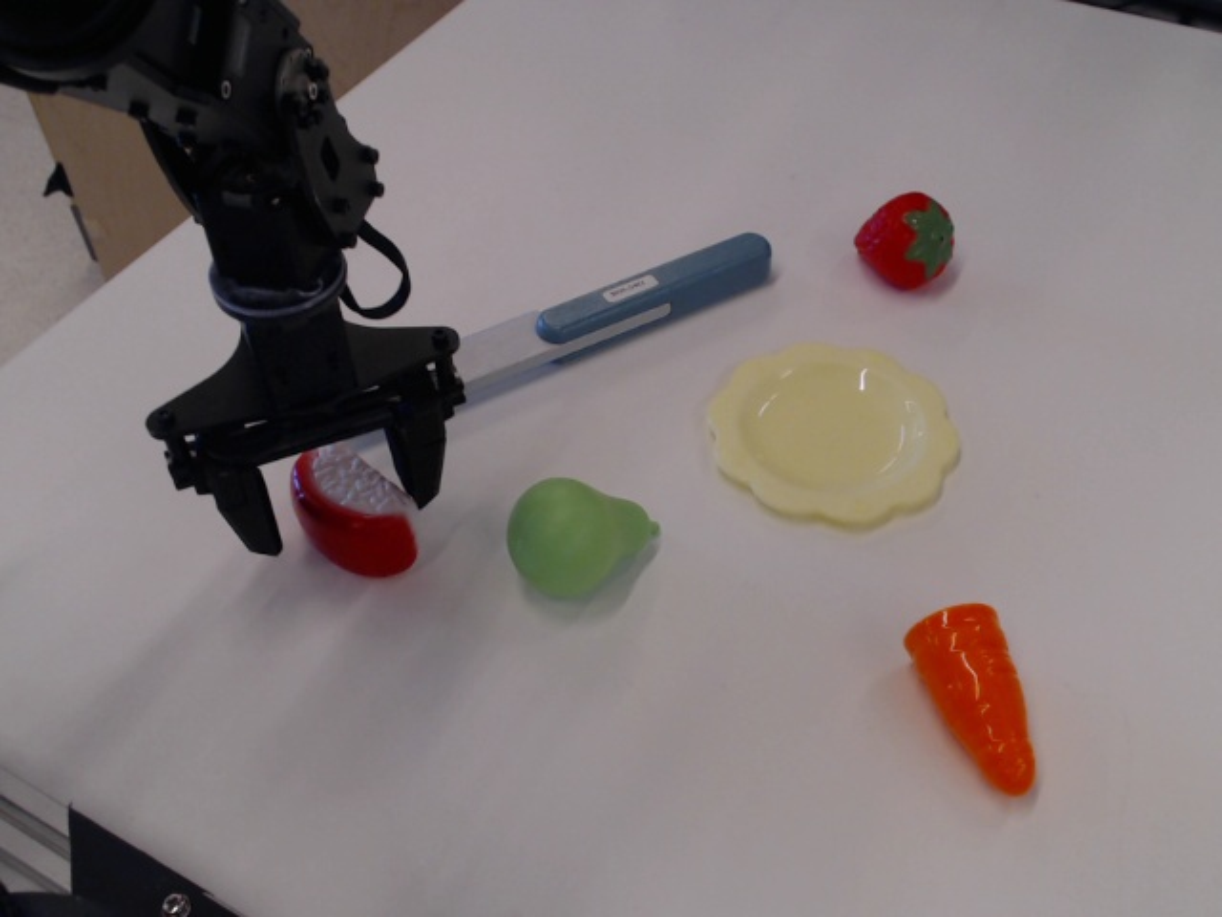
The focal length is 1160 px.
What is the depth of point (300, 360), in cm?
35.9
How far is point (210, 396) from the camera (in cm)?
37.4
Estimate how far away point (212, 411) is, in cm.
37.0
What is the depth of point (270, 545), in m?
0.408
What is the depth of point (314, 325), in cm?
35.1
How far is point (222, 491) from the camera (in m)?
0.379
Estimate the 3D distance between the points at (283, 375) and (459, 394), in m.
0.068
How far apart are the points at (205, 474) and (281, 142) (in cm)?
13.4
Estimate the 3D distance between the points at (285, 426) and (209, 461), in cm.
2.8
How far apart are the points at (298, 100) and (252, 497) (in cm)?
14.6
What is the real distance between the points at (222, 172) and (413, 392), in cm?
10.2
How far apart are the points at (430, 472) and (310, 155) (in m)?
0.142
